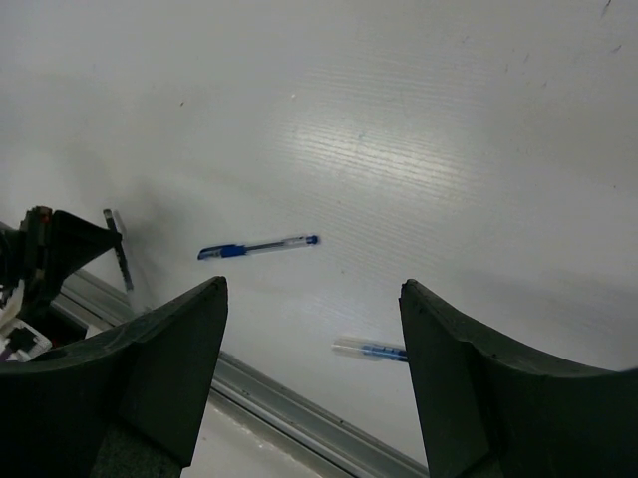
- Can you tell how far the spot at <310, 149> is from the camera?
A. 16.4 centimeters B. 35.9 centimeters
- B
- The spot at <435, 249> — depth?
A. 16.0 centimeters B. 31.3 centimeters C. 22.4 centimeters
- B
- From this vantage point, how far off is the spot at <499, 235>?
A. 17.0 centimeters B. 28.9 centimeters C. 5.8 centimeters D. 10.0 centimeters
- B
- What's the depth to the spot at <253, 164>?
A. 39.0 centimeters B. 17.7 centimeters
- A
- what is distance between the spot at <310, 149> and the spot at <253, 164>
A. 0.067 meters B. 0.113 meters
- A
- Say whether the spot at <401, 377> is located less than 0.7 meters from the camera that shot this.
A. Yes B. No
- A
